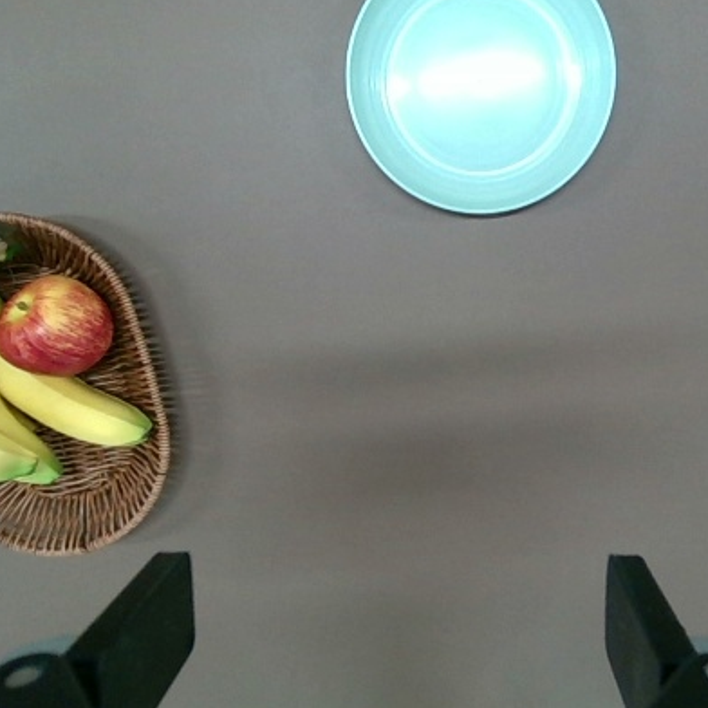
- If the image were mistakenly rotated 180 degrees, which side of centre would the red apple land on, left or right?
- Right
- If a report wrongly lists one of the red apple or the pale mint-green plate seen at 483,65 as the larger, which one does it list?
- The red apple
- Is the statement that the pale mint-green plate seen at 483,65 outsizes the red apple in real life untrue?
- No
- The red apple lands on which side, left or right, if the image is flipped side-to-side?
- Right
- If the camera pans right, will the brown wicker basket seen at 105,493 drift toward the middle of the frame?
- No
